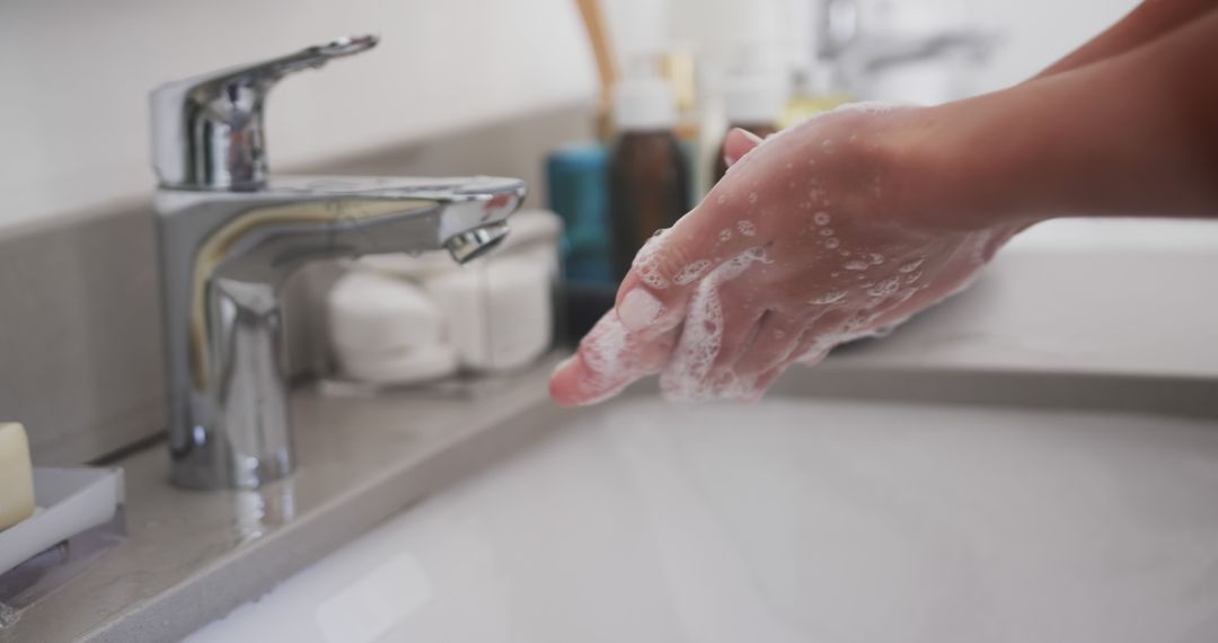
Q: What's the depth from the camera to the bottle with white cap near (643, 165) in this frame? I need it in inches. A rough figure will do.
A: 47 inches from the camera.
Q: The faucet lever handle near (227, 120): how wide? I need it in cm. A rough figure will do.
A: I'd say 5 centimeters.
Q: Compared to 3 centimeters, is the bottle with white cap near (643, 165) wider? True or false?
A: True.
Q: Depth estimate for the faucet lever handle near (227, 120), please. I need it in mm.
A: It's roughly 854 millimeters from the lens.
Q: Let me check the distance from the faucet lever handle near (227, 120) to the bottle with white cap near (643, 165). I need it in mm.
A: My estimate is 379 millimeters.
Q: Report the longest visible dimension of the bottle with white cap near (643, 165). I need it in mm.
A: 121 millimeters, roughly.
